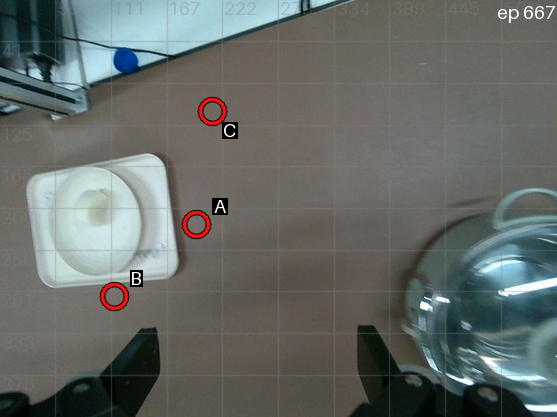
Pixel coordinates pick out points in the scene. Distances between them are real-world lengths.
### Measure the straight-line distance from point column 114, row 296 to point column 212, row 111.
388 mm

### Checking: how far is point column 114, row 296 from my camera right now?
629 mm

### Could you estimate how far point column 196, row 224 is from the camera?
580 mm

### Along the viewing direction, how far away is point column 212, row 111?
562 mm

